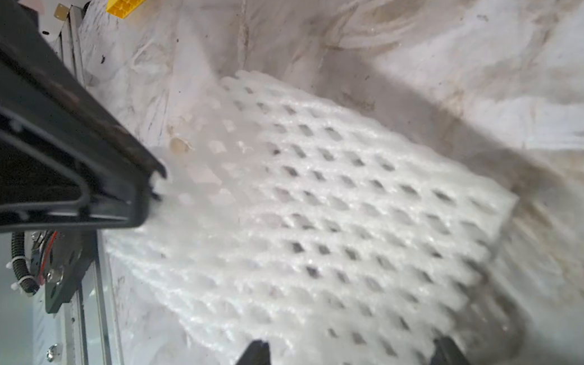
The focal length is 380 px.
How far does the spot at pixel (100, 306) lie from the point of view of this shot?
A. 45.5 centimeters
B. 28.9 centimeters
B
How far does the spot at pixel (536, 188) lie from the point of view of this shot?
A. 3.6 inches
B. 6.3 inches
A
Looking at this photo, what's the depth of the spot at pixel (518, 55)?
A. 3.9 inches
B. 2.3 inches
A
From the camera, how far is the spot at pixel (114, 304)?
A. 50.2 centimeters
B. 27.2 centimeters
B
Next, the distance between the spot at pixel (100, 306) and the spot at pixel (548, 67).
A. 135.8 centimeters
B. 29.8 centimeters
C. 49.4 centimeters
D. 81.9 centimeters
B
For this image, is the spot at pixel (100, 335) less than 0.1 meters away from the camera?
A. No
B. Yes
A
